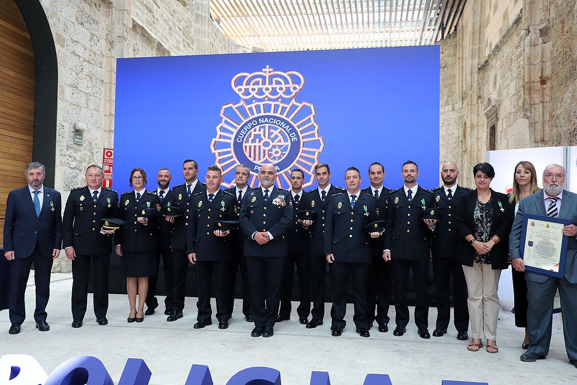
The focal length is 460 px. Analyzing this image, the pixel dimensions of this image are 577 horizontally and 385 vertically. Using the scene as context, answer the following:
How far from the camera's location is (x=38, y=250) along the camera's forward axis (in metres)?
4.43

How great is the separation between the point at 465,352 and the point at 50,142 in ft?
21.8

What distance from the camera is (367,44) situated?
648 inches

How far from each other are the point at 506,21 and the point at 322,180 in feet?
22.9

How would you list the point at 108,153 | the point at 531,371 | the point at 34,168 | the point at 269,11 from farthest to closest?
the point at 269,11, the point at 108,153, the point at 34,168, the point at 531,371

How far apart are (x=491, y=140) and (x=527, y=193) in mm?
7645

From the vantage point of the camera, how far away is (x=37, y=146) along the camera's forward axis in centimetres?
735

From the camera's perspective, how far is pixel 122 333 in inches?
168

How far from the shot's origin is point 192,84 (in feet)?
23.7

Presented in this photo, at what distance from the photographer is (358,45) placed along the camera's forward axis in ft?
54.2

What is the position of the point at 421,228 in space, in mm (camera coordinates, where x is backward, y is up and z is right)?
(-4305, -339, 1240)

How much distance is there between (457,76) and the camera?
14.5m

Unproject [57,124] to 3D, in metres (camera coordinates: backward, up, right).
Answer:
(-7.35, 1.08, -3.67)

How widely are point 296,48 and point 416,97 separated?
1126 cm

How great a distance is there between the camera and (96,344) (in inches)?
154

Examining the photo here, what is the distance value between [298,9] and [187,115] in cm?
797

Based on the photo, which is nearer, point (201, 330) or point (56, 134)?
point (201, 330)

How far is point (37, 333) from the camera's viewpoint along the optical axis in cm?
429

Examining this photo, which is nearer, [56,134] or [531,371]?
[531,371]

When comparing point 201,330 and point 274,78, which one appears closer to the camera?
point 201,330

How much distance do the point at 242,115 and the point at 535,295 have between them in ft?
15.5

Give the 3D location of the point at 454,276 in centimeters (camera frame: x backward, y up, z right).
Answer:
(-443, -81, 160)

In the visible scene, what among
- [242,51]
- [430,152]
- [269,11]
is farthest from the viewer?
[242,51]
